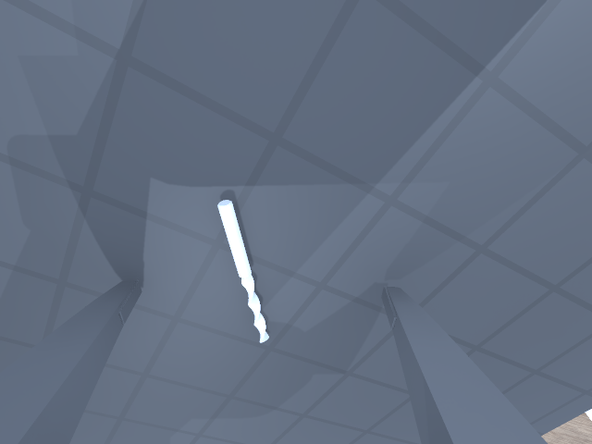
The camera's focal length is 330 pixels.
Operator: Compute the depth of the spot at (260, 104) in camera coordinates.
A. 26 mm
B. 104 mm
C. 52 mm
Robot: B
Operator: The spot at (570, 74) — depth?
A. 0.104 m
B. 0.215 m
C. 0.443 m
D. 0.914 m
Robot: A
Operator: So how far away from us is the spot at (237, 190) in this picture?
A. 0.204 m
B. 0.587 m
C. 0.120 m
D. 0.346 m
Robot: C
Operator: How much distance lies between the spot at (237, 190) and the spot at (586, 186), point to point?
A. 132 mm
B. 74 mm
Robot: A
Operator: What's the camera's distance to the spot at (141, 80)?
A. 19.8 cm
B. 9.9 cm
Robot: B
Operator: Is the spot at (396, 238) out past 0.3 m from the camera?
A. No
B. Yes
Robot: A
